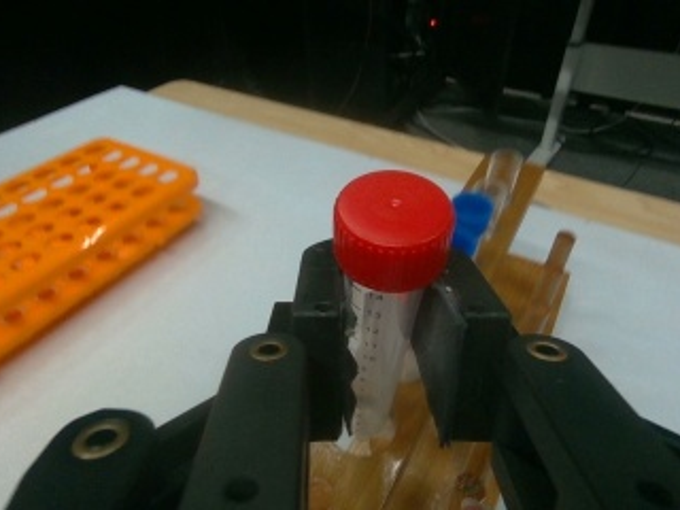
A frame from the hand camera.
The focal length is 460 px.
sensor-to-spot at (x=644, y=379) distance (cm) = 25.7
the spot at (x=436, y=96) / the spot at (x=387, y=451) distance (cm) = 215.4
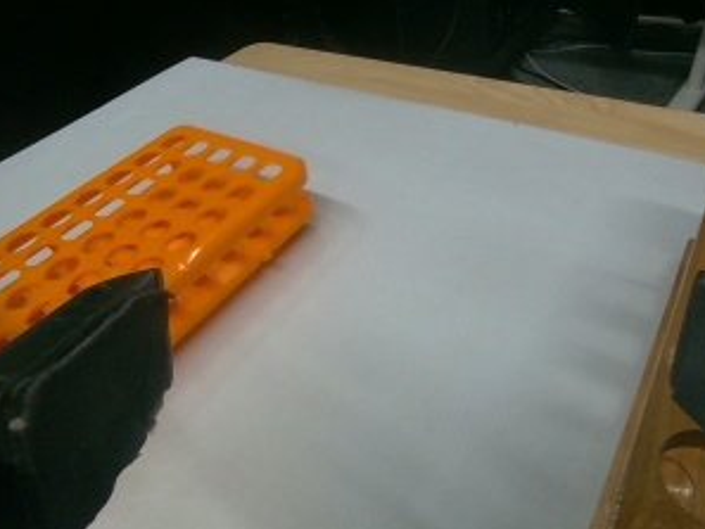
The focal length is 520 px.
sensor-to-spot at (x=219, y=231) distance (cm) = 27.1
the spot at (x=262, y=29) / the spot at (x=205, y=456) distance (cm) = 148.1
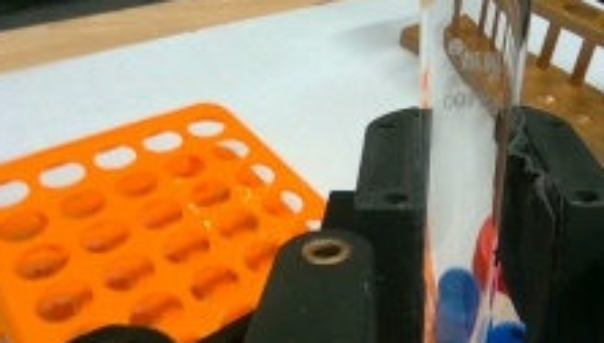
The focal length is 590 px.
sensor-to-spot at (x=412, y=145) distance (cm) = 9.2
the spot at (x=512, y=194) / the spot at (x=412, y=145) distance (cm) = 1.7
